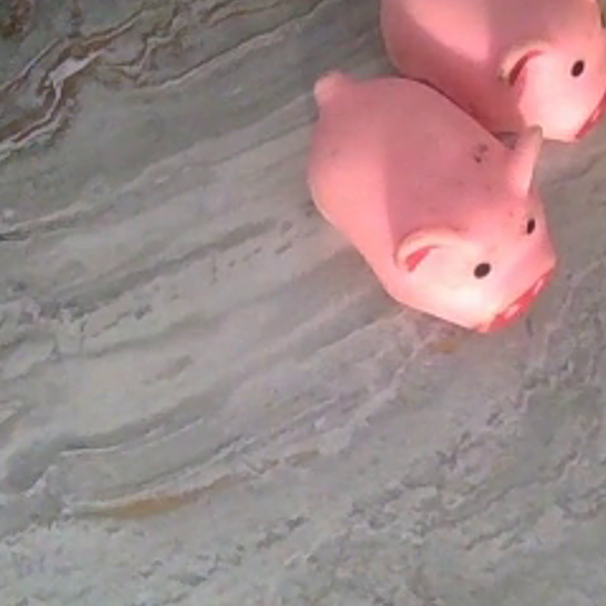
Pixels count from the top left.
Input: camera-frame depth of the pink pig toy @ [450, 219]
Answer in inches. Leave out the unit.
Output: 6.2
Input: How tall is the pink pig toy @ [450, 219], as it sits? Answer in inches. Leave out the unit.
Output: 1.0
